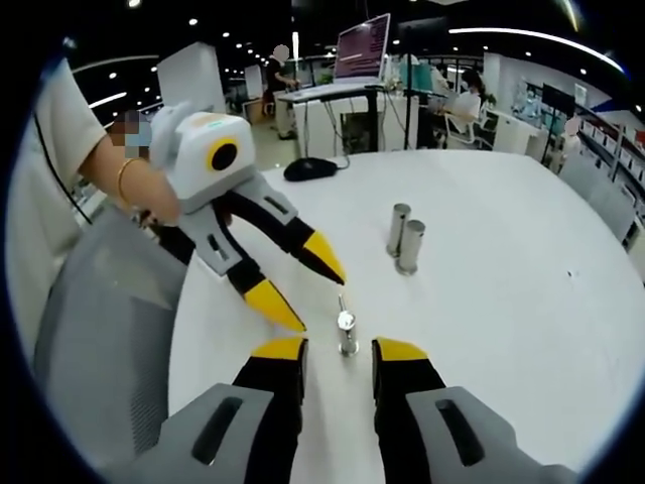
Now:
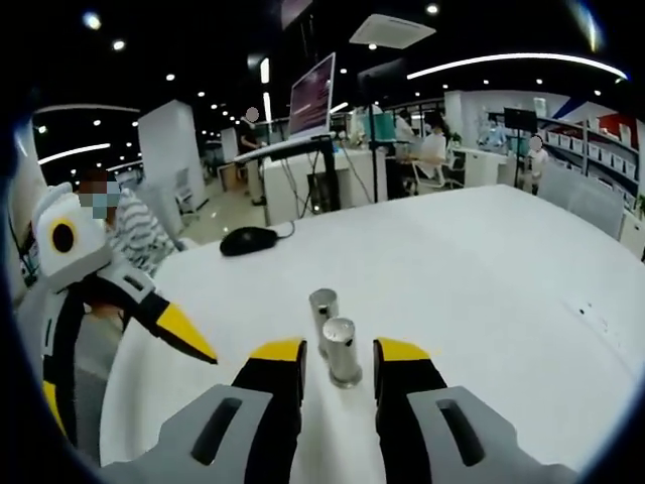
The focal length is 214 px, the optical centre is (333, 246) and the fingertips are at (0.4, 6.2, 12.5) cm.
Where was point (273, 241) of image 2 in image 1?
[333, 171]
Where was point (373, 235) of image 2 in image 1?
[416, 177]
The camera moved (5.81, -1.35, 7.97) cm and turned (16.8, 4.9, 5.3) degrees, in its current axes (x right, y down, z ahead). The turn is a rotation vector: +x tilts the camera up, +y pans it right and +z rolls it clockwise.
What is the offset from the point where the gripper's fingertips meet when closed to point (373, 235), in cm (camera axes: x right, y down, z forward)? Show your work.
Match in image 1: (416, 177)
Lens distortion: too large to triangulate
Depth ~ 36.2 cm
Right of the camera = (x - centre x) * depth / focal length = (373 - 333) * 36.2 / 214 = 6.8 cm
Down from the camera = (y - centre y) * depth / focal length = (235 - 246) * 36.2 / 214 = -1.9 cm
Offset = (right, down, depth) - fingertips = (6.8, -1.9, 36.2) - (0.4, 6.2, 12.5) = (6.4, -8.1, 23.7) cm
Between the fingers? no
